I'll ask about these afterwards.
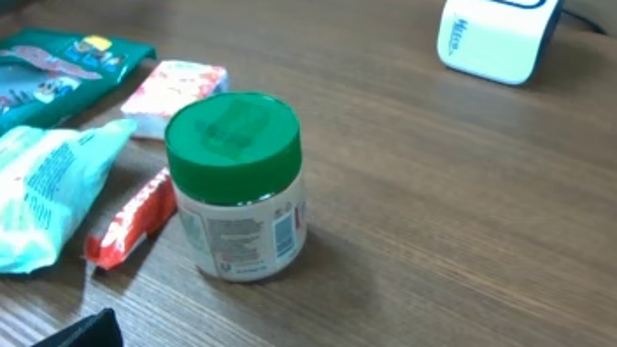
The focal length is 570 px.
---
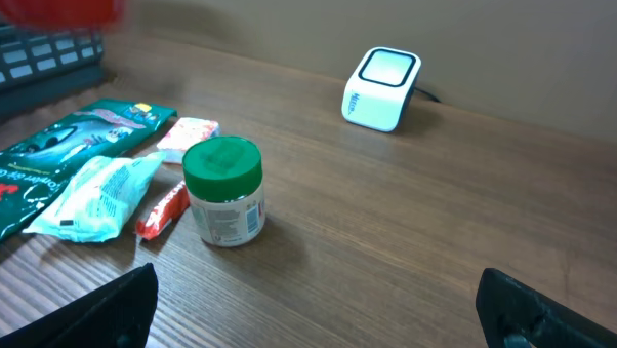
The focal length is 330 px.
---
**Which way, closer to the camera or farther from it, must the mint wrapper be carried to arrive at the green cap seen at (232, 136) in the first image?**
Closer

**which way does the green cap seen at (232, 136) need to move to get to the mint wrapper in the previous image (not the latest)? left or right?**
Left

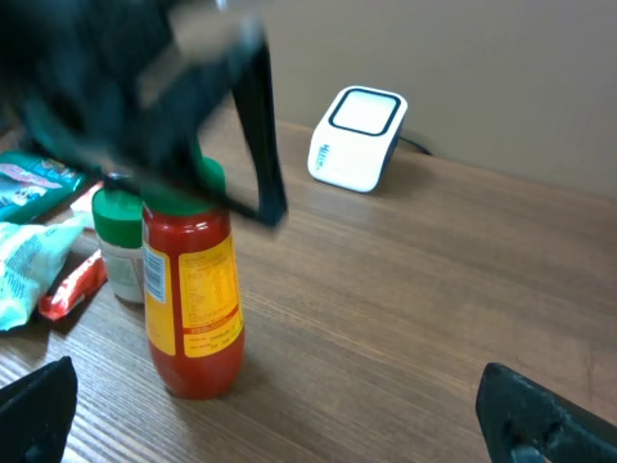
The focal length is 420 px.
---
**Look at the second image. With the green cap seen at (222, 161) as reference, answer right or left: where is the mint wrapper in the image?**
Left

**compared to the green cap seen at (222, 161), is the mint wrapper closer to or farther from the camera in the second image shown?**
Farther

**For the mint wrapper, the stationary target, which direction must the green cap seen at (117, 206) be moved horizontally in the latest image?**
Left

